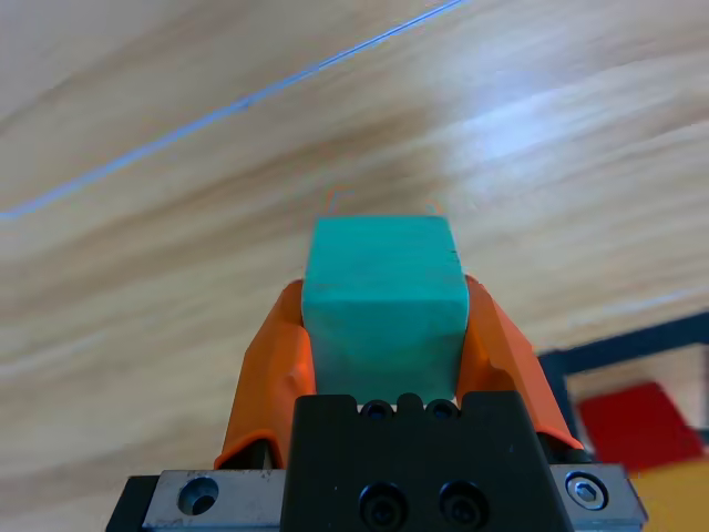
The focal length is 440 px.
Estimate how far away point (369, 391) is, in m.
0.125
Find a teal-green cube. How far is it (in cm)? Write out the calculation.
Pixel: (384, 288)
Edges: (302, 309), (468, 309)
Apparent size = 468 - 302 = 166 px
Real size: about 4.1 cm
Distance = focal length * real size / apparent size = 440 * 4.1 / 166 = 10.9 cm
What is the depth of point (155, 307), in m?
0.203
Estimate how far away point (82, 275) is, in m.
0.195
